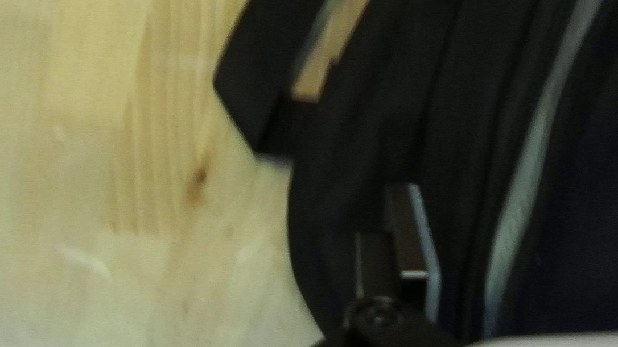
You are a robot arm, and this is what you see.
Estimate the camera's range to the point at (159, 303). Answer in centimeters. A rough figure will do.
25 centimeters
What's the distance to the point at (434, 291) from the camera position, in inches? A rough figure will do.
5 inches
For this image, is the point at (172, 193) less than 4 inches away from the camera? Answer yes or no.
No
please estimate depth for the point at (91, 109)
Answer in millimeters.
223 millimeters
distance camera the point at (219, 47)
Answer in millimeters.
235 millimeters
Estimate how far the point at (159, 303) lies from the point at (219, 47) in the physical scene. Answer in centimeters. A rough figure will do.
11 centimeters
